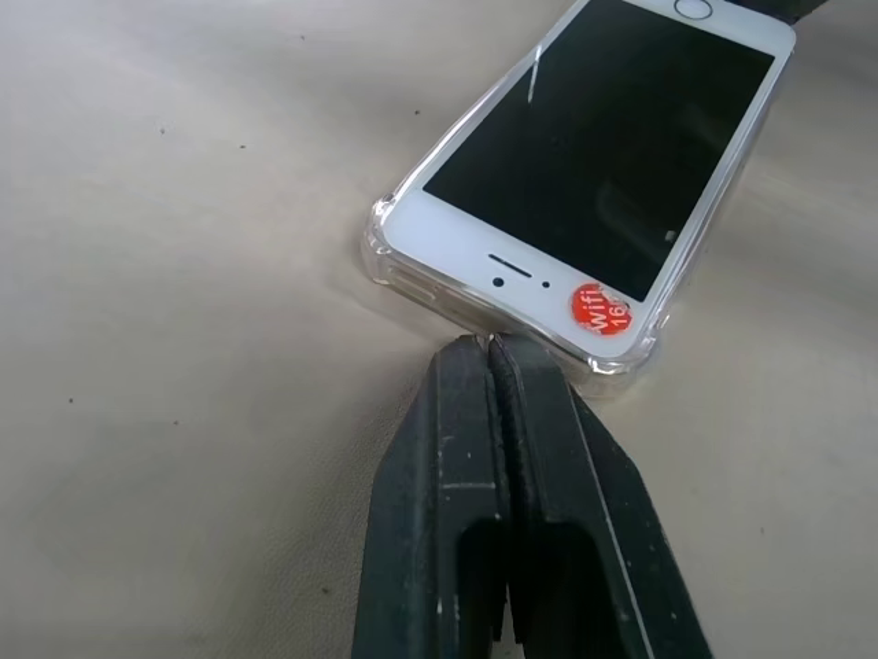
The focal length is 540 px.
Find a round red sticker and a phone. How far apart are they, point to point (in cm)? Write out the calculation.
Round red sticker: at (598, 312), depth ~ 10.5 cm
Phone: at (556, 213), depth ~ 11.5 cm
Difference across the image ~ 2.2 cm
Depth difference = 11.5 - 10.5 = 1.0 cm
Straight-line distance = sqrt(difference across the image**2 + depth difference**2) = sqrt(2.2**2 + 1.0**2) = 2.4 cm
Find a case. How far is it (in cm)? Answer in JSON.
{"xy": [596, 376], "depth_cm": 10.1}
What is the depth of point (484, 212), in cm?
11.4
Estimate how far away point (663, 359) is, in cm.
11.2
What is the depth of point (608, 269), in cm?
10.9
